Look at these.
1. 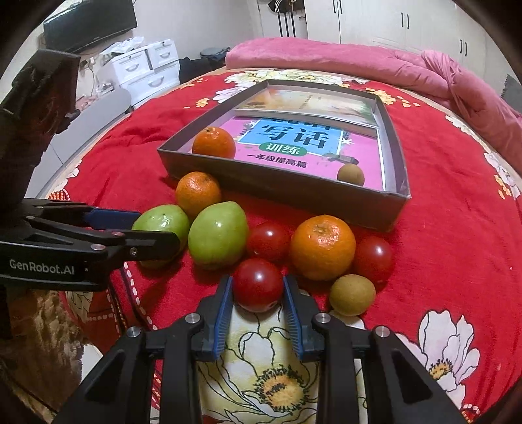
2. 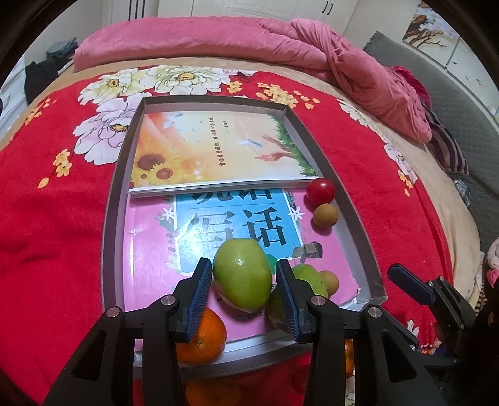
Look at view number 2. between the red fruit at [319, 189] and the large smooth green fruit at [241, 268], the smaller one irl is the red fruit.
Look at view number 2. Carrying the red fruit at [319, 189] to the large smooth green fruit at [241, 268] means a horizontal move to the left in the frame.
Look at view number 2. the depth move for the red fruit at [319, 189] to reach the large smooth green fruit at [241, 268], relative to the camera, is closer
